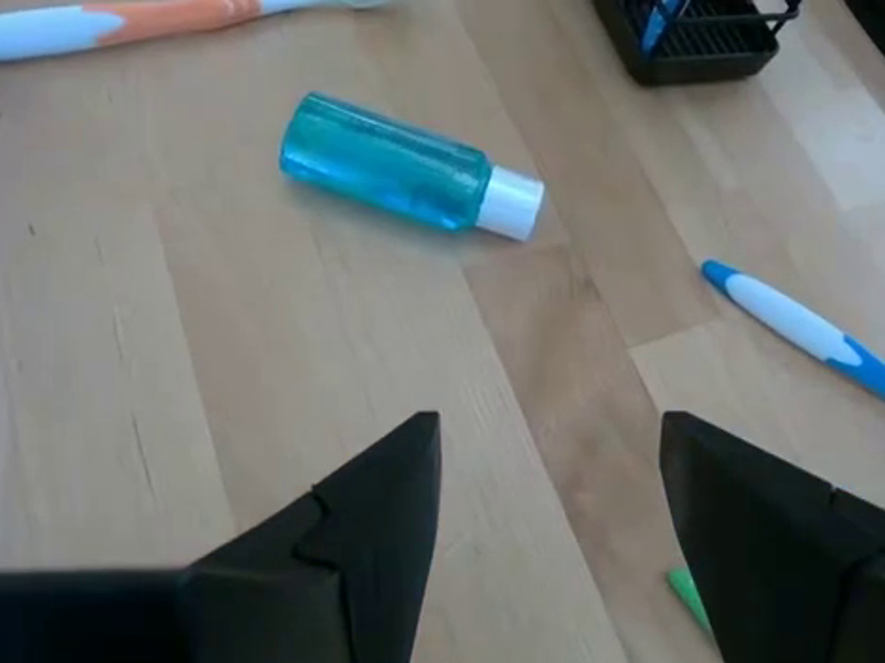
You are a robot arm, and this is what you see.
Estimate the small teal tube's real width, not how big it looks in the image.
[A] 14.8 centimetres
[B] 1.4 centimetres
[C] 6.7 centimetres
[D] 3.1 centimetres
D
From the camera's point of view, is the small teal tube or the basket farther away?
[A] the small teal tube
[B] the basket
B
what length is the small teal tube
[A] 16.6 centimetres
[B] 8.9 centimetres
B
